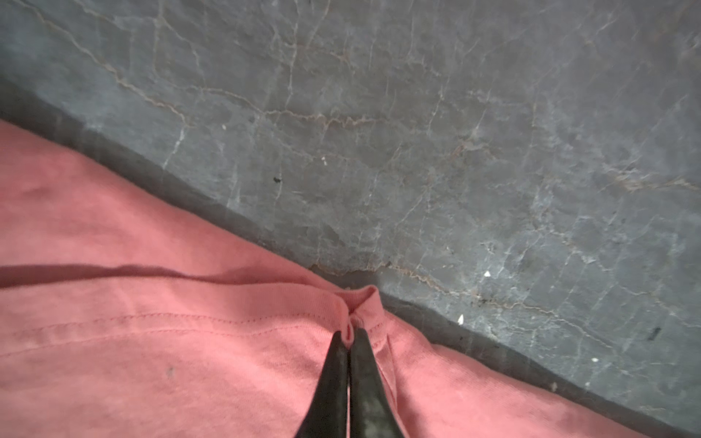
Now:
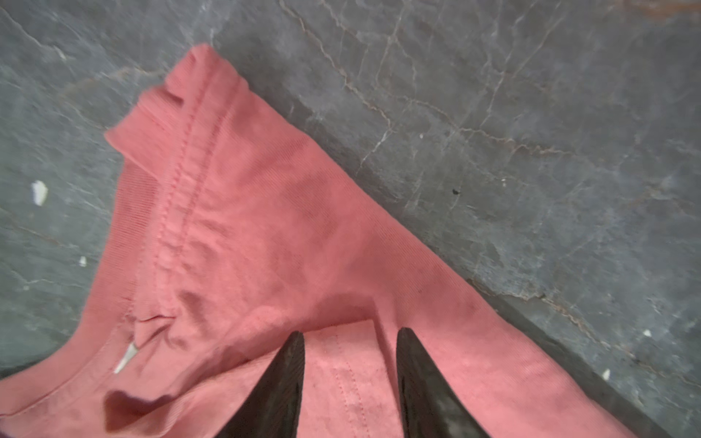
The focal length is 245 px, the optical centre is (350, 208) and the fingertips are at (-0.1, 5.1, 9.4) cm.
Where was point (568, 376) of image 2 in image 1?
[414, 332]
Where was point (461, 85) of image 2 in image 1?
[253, 64]
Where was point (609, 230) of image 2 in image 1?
[435, 188]
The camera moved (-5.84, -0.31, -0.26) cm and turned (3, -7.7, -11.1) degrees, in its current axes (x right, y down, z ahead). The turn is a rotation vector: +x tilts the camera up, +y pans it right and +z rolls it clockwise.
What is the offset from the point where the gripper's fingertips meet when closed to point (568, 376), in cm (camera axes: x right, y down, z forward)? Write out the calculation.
Same point in image 1: (414, 332)
Lens distortion: small
Without the rotation = (414, 332) rotated by (-3, 7.7, 11.1) degrees = (424, 368)
Parallax in x = 424 - 568 = -144 px
Pixels from centre = 424 - 350 = 74 px
Depth = (focal length * move right - pixels from centre * move ahead) / parallax = (245 * (-5.84) - 74 * (-0.26)) / (-144) = (-1430.8 - (-19.24)) / (-144) = -1411.56 / (-144) = 9.8 cm
Right of the camera: about 8.7 cm
Down from the camera: about 6.3 cm
Offset = (right, down, depth) - fingertips = (8.7, 6.3, 9.8) - (-0.1, 5.1, 9.4) = (8.8, 1.2, 0.4) cm
Between the fingers? no
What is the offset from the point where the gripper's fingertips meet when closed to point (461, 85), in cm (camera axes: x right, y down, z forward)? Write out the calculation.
Same point in image 1: (253, 64)
Lens distortion: small
Without the rotation = (253, 64) rotated by (-3, 7.7, 11.1) degrees = (317, 74)
Parallax in x = 317 - 461 = -144 px
Pixels from centre = 317 - 350 = -33 px
Depth = (focal length * move right - pixels from centre * move ahead) / parallax = (245 * (-5.84) - (-33) * (-0.26)) / (-144) = (-1430.8 - 8.58) / (-144) = -1439.38 / (-144) = 10.0 cm
Right of the camera: about 4.5 cm
Down from the camera: about -4.7 cm
Offset = (right, down, depth) - fingertips = (4.5, -4.7, 10.0) - (-0.1, 5.1, 9.4) = (4.6, -9.8, 0.6) cm
Between the fingers? no
